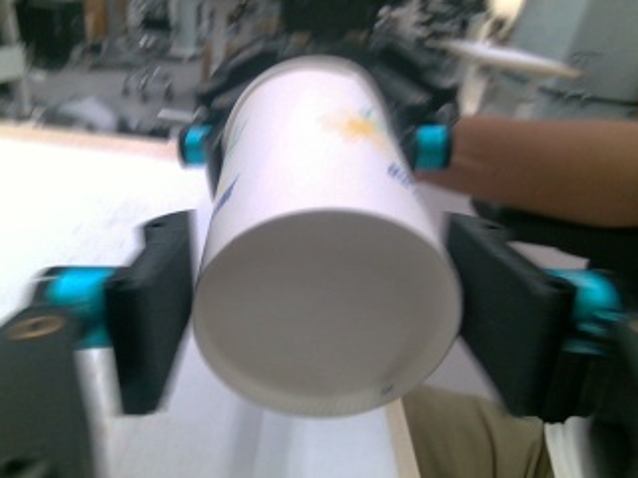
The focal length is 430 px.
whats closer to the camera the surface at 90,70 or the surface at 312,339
surface at 312,339
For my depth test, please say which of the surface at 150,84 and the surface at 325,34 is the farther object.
surface at 150,84
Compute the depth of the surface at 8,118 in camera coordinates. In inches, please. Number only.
80.8
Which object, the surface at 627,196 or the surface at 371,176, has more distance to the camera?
surface at 627,196
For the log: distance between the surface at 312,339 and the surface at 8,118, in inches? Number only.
102.6
